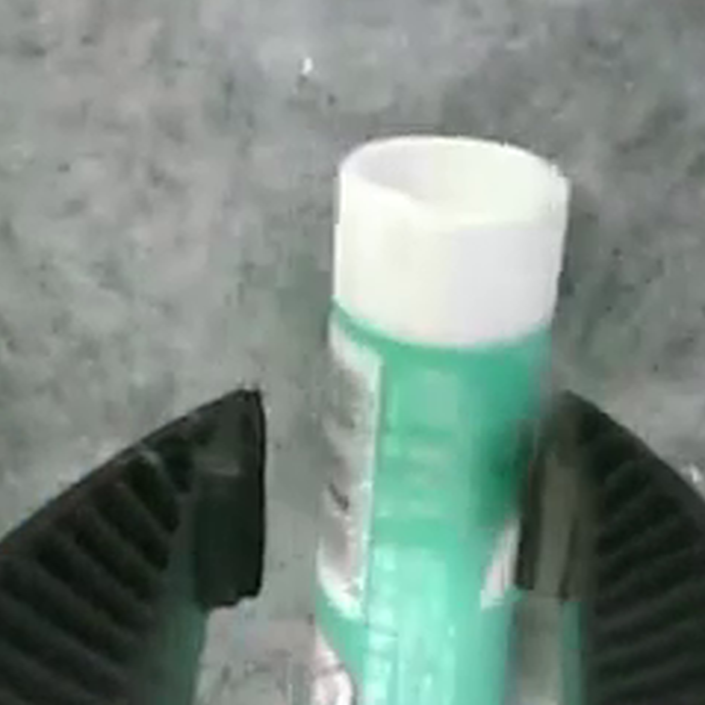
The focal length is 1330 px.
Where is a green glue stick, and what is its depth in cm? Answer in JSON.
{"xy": [438, 405], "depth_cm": 11.4}
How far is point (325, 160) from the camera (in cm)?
12.7
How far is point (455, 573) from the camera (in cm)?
12.2
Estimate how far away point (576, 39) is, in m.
0.12
